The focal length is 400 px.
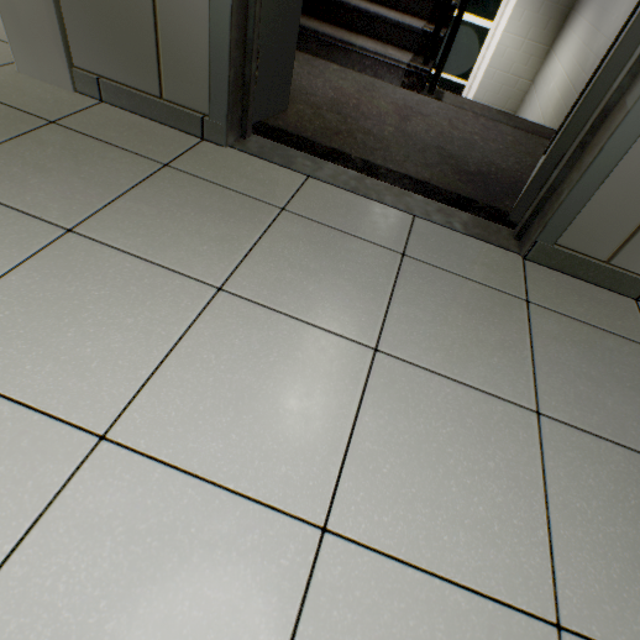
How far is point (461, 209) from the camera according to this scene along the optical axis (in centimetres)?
182

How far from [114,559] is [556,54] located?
718 cm

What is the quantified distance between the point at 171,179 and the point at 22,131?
59 cm

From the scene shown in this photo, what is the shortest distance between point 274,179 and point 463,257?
853mm

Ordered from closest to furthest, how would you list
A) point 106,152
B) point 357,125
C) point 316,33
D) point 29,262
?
point 29,262, point 106,152, point 357,125, point 316,33

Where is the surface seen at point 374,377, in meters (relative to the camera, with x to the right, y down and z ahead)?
(0.16, 0.16, 1.10)

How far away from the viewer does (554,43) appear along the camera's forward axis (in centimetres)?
558

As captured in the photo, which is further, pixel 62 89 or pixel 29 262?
pixel 62 89

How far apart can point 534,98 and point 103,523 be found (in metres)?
7.06

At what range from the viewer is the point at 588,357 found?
1.33 meters

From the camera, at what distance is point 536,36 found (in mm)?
5673

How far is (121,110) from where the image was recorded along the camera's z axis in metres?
1.77

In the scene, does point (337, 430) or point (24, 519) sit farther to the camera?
point (337, 430)

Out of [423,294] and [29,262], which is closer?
[29,262]

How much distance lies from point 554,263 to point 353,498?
1333 millimetres

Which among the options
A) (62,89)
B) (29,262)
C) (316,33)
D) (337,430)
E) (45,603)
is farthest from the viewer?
(316,33)

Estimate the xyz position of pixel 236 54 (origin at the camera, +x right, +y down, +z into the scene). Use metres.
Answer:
(-0.32, -1.04, 1.51)

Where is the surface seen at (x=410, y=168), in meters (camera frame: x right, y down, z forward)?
(0.48, -0.79, 1.99)

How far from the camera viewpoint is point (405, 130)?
91.2 inches

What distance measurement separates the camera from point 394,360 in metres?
1.16

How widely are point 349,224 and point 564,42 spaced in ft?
19.4

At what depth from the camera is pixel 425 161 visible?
2.09m

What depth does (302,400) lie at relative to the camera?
1.01 meters
